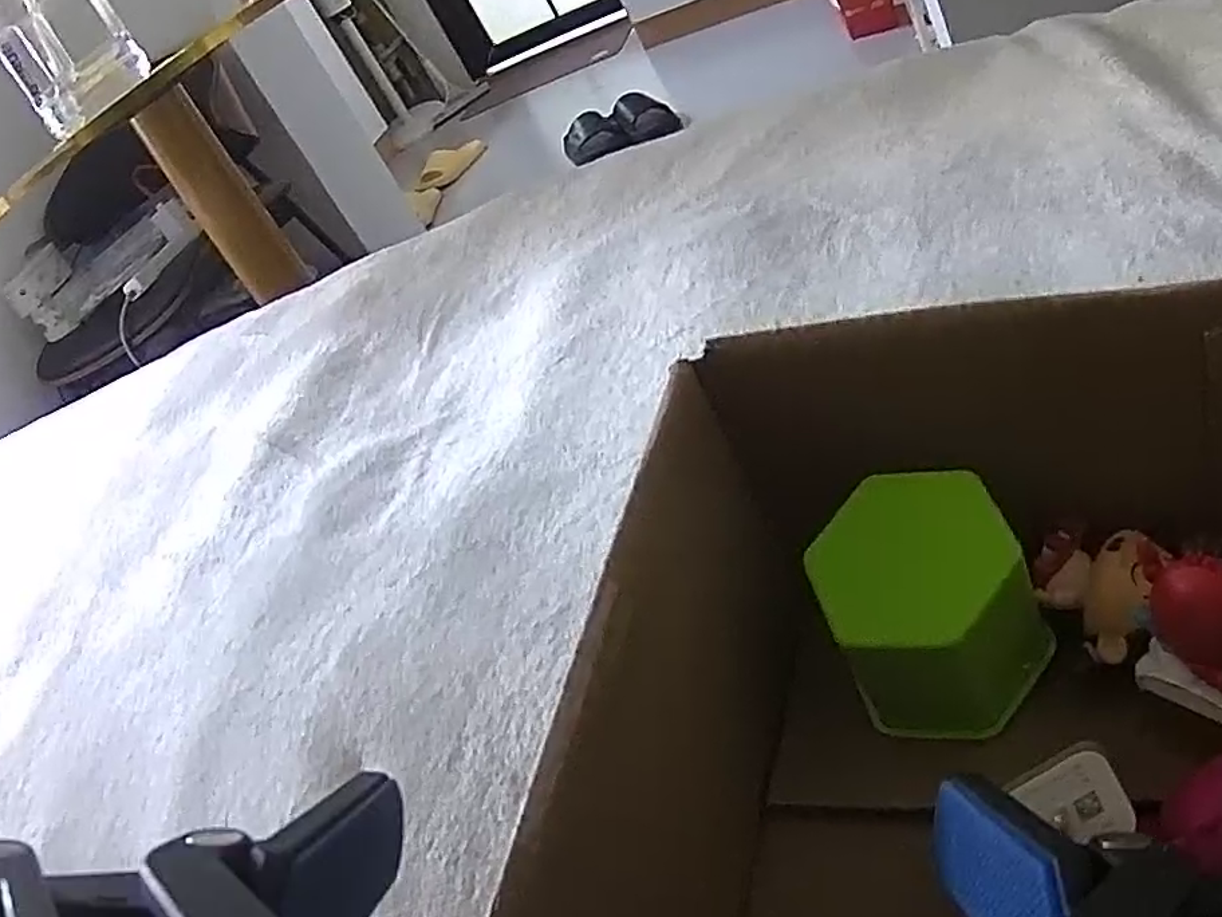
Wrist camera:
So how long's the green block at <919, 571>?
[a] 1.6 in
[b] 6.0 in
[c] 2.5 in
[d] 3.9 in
[c]
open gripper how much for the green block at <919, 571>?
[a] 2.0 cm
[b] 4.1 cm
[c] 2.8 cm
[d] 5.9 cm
[b]
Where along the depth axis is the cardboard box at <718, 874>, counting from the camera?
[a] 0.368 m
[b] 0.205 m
[b]
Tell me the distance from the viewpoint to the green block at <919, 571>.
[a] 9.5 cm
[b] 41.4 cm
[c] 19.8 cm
[c]
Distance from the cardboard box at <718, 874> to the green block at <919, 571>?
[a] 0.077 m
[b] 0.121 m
[a]
